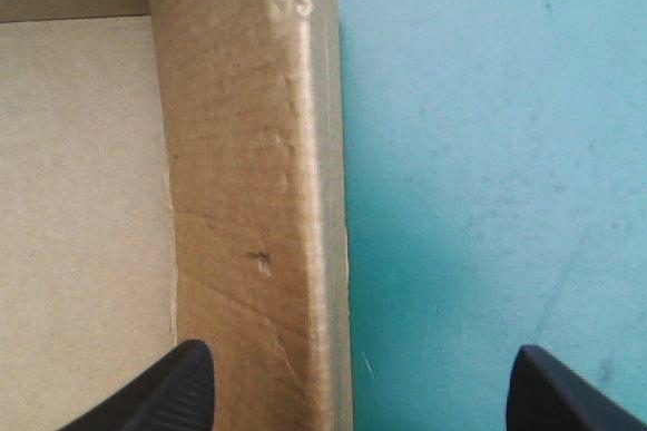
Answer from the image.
Input: What is the separation between the fingertips and the brown cardboard box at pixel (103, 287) in inches? Round it.
Output: 6 inches.
